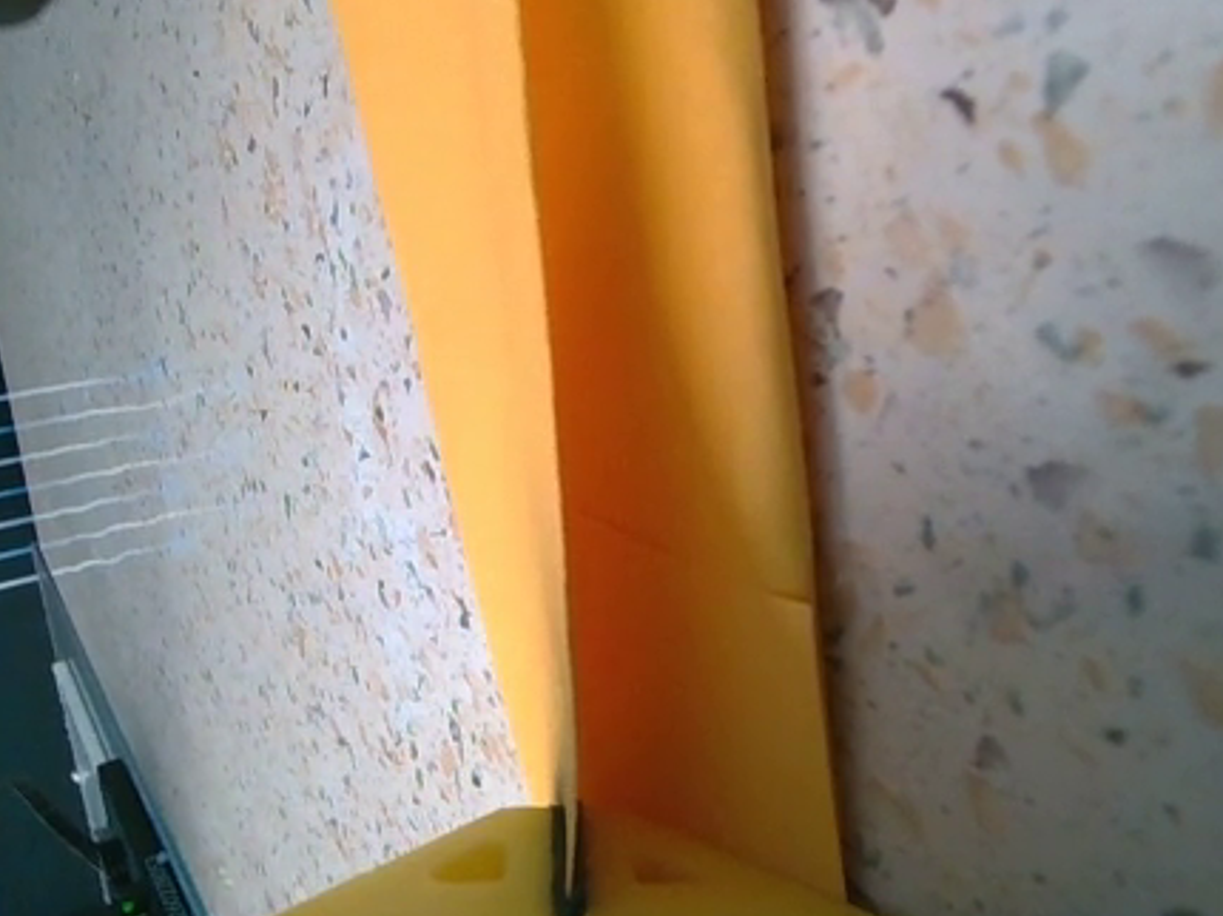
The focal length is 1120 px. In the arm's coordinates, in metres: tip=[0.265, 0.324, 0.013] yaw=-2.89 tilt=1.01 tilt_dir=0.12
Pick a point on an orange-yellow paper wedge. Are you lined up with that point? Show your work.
Orange-yellow paper wedge: at (627, 334)
Going straight down, the gripper lands at: (649, 838)
Offset right in the image: about 0.004 m
Offset up in the image: about 0.047 m
Image right, in the arm's axes = (cos(yaw), sin(yaw)) = (cos(-2.89), sin(-2.89)) = (-0.969, -0.249)
Image up, in the arm's axes = (-sin(yaw), cos(yaw)) = (0.249, -0.969)
Move = offset right * image right + offset up * image up = 0.004 * (-0.969, -0.249) + 0.047 * (0.249, -0.969) = (0.008, -0.047) m
Target = tip + move = (0.265, 0.324) + (0.008, -0.047) = (0.273, 0.277) m
Length of the move = sqrt(0.008^2 + (-0.047)^2) = 0.048 m
Lined up (within 0.02 m)? 0.048 >= 0.02, so no
